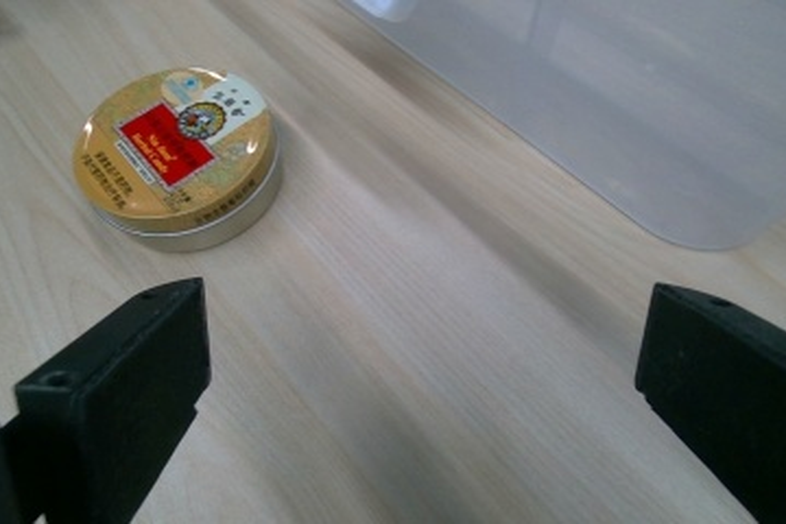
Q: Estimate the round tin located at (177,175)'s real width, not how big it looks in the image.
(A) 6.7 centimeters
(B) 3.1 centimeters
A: A
